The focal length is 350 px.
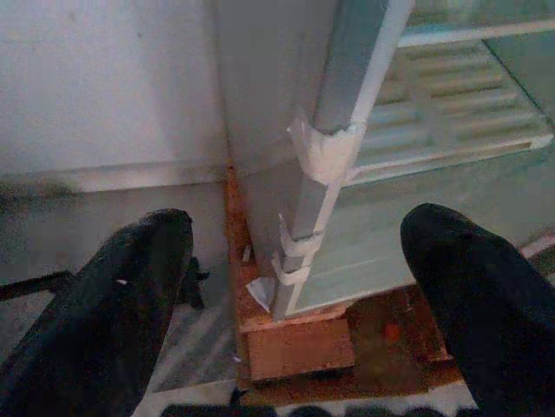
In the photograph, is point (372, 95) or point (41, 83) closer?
point (372, 95)

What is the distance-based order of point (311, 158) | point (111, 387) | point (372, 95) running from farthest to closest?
point (311, 158) > point (372, 95) > point (111, 387)

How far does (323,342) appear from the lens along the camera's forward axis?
0.69m

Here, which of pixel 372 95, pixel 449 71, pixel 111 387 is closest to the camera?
pixel 111 387

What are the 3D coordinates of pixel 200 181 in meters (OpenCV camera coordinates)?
(-0.205, -0.070, 0.918)

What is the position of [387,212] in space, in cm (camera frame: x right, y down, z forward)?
(17.9, 0.7, 58.6)

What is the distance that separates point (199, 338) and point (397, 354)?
418mm

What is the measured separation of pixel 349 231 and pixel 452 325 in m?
0.51

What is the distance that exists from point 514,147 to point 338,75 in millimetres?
355

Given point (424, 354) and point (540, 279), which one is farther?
point (424, 354)

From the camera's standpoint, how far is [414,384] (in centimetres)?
68.6

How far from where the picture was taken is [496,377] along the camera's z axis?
0.07m

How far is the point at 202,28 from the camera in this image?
1.911 feet

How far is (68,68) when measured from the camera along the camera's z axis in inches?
23.79

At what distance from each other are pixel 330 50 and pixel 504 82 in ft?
1.35

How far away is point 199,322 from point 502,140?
650mm

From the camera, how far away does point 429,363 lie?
70.0 centimetres

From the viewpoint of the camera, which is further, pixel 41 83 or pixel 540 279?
pixel 41 83

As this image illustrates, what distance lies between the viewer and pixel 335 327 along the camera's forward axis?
27.73 inches

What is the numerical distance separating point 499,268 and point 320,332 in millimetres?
674

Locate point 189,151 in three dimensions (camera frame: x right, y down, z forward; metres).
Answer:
(-0.218, -0.136, 0.853)

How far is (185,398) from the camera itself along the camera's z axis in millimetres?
688

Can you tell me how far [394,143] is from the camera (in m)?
0.38
